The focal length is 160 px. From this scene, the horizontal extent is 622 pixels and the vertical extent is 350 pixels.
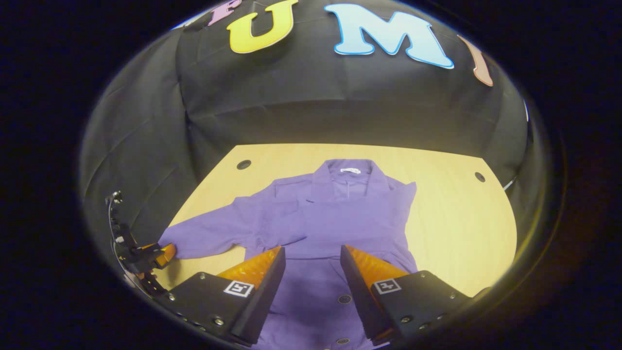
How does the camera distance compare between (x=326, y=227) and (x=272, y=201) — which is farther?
(x=272, y=201)

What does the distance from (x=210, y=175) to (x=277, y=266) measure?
526mm

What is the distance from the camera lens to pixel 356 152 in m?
0.513

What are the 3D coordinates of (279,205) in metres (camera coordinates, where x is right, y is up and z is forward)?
(-0.076, -0.071, 0.349)

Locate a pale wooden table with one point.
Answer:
(452, 218)

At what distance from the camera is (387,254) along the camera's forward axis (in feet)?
0.693

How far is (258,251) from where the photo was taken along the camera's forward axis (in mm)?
251

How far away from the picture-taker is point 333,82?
15.70 inches

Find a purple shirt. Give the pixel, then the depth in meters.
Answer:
(335, 218), 0.301 meters

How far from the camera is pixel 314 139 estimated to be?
1.911ft

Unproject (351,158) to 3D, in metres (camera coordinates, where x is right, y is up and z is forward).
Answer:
(0.128, 0.076, 0.492)

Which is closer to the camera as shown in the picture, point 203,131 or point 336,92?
point 336,92

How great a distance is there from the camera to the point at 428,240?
22.9 centimetres

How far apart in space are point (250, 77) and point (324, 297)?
728 mm

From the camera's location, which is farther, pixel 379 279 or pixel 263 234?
pixel 263 234

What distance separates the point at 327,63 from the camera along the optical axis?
1.166ft

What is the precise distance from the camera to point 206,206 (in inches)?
14.55

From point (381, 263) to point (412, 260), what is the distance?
16.7cm

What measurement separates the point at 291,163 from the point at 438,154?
555mm
